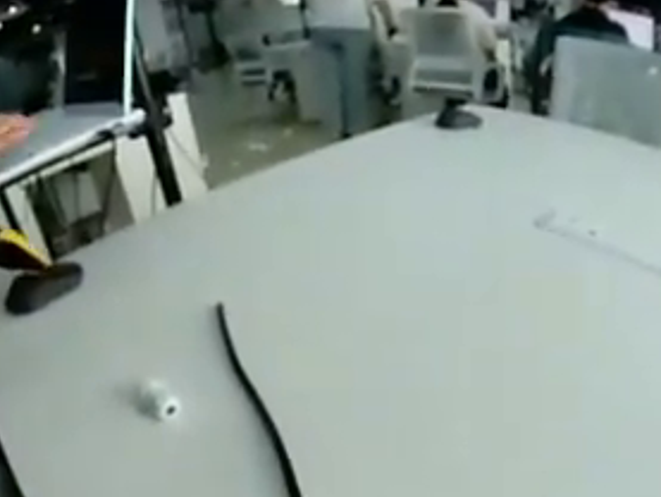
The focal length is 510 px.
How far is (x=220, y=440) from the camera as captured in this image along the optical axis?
0.995 ft

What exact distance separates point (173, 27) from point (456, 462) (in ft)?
18.015

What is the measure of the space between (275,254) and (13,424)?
31.6 cm

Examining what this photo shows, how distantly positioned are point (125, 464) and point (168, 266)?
290mm

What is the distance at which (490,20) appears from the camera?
2983 mm

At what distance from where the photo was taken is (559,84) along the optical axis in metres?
1.082

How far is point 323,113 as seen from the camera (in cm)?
388.0

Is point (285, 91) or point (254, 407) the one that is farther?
point (285, 91)

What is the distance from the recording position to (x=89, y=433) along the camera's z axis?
1.030ft

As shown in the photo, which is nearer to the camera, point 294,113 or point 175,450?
point 175,450

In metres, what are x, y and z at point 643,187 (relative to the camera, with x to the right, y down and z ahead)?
(0.502, -0.125, 0.697)

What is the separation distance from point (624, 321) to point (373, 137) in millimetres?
657

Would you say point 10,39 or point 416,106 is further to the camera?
point 10,39

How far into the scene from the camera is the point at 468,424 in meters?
0.304

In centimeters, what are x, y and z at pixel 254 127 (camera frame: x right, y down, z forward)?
(-62.5, -107.0, 433.1)

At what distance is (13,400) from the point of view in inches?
13.86

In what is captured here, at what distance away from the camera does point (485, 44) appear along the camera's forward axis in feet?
9.583
